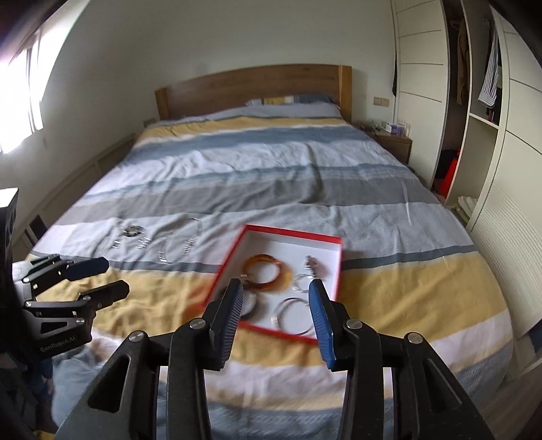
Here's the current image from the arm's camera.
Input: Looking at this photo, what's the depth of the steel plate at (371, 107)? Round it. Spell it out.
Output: Not in this picture
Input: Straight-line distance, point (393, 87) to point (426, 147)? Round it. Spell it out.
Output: Seventy-five centimetres
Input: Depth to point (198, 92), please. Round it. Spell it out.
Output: One hundred fifty-three centimetres
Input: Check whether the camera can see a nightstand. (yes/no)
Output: Yes
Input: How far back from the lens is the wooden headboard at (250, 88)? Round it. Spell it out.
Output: One hundred fifty-three centimetres
